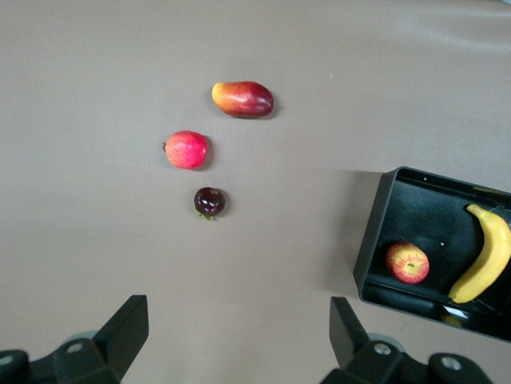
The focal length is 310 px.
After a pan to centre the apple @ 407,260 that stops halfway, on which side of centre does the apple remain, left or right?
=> Right.
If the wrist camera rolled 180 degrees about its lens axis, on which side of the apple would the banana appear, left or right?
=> Left.
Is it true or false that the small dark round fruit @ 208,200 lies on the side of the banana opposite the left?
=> False.
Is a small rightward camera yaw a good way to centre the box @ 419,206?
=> Yes.
